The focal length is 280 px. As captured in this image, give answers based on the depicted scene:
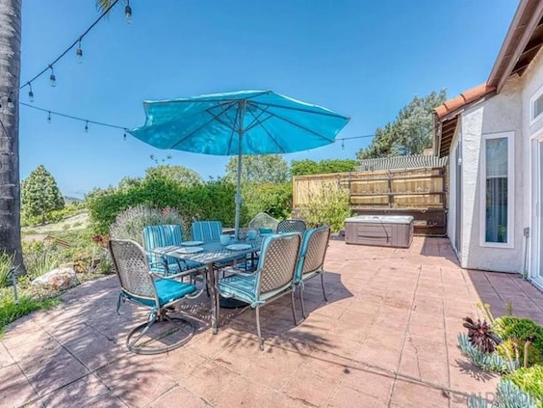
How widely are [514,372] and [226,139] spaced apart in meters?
4.40

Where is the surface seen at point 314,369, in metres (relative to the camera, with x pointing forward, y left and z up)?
(2.26, -0.34, -1.33)

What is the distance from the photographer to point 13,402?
1.86m

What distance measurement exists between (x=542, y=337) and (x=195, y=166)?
81.7 feet

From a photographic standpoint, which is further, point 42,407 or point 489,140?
point 489,140

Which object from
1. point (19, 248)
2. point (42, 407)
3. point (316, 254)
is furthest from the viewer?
point (19, 248)

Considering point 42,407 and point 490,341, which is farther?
point 490,341

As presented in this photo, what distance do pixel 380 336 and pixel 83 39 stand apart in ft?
19.8

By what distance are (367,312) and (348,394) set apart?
157cm

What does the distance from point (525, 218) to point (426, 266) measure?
1712mm

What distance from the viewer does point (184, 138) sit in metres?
4.29

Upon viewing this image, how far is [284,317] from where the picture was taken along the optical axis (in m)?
3.28

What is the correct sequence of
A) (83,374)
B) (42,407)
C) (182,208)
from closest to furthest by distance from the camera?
(42,407) → (83,374) → (182,208)

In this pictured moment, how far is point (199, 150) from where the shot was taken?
16.1ft

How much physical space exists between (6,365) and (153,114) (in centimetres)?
268

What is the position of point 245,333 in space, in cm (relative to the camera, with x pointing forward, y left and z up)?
(290, 27, -134)

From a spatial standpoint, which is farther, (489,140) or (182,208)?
(182,208)

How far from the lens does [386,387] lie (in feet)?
6.74

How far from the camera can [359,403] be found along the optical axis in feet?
6.18

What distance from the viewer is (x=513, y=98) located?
4857 millimetres

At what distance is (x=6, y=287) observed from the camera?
4.02m

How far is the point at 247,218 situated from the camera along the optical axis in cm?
978

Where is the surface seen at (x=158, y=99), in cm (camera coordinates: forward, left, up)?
(291, 120, 110)
